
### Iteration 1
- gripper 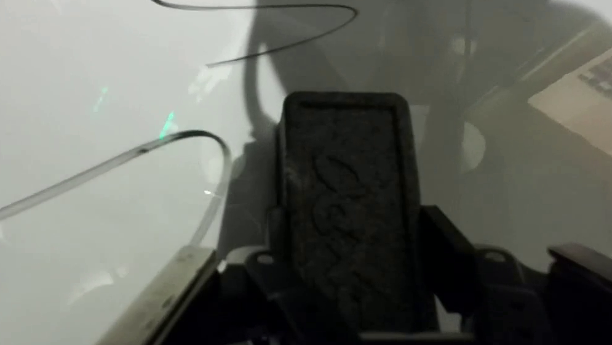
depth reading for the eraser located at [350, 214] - 155 mm
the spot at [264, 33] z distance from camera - 226 mm
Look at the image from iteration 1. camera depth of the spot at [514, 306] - 100 mm

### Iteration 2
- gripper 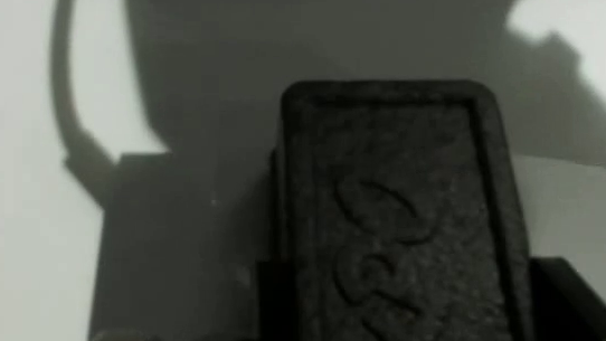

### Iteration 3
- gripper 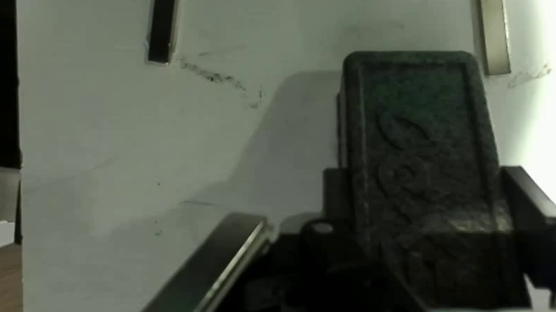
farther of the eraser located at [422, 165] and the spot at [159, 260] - The spot at [159, 260]
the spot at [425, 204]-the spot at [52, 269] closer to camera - The spot at [425, 204]
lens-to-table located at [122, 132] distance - 252 mm

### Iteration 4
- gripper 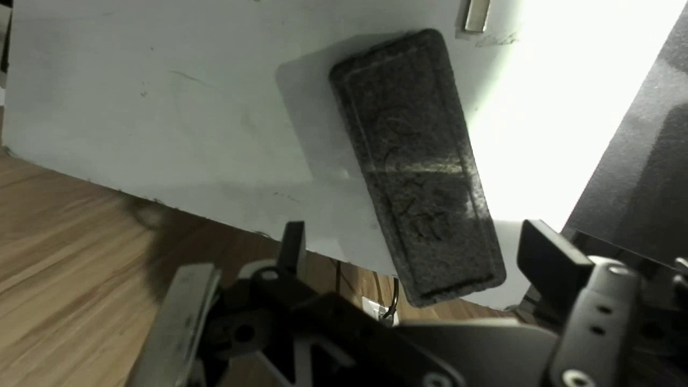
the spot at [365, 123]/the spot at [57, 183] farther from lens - The spot at [57, 183]
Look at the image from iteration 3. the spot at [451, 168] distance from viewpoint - 152 mm
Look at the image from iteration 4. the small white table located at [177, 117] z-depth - 209 mm
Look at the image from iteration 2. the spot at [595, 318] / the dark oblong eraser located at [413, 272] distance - 33 mm
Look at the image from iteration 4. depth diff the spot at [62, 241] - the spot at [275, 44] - 410 mm
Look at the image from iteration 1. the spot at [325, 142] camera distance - 169 mm
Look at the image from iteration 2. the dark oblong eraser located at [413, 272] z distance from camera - 156 mm
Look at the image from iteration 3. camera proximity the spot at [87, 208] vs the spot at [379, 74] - The spot at [379, 74]
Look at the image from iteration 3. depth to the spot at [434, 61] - 170 mm
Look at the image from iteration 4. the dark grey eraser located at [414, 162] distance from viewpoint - 197 mm
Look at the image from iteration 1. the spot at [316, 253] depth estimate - 147 mm
